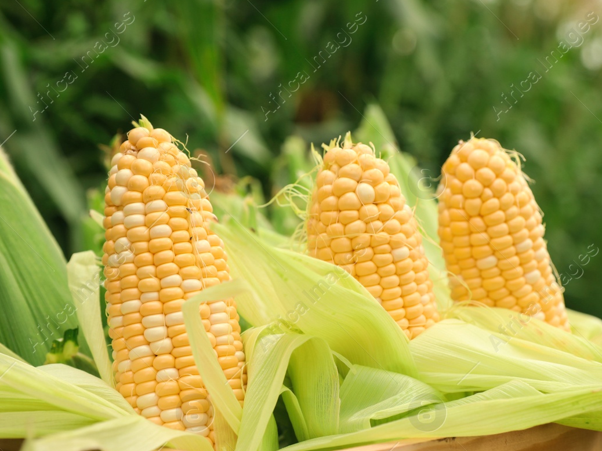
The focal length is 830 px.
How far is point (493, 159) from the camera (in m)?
0.412
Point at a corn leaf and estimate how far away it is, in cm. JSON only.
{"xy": [515, 411], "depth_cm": 31.9}
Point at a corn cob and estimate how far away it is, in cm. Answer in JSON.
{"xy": [161, 282], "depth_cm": 35.5}
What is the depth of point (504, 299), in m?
0.421
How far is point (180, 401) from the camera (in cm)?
35.6
